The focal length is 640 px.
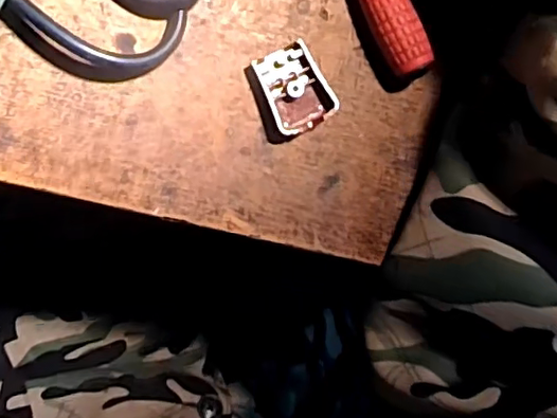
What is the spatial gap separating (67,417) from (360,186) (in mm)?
310

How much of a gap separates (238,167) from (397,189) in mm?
84

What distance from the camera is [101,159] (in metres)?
0.292

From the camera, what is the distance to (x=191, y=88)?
0.984ft

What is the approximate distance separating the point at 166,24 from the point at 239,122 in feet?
0.190

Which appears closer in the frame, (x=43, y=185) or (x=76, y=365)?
(x=43, y=185)

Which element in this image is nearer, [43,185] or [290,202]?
[43,185]

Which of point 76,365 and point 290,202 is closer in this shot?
point 290,202

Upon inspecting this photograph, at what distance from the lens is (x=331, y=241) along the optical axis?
32.6 centimetres

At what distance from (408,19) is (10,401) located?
402mm

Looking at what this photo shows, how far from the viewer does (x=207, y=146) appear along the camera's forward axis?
0.305 meters

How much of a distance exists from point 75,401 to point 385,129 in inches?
12.84

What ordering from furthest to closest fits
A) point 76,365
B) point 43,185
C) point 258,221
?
1. point 76,365
2. point 258,221
3. point 43,185

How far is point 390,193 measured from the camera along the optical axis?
331 millimetres

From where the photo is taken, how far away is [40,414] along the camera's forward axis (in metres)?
0.493

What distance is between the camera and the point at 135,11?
0.284 meters

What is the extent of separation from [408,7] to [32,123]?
0.185 m

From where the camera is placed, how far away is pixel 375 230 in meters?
0.330

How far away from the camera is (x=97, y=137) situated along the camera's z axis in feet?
0.951

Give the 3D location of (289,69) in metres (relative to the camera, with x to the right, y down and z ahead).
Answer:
(0.005, -0.068, 0.304)

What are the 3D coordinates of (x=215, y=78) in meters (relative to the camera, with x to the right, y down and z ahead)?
(-0.031, -0.063, 0.302)

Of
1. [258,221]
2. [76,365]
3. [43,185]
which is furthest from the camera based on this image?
[76,365]

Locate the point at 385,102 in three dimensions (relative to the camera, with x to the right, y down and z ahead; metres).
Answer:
(0.055, -0.056, 0.326)
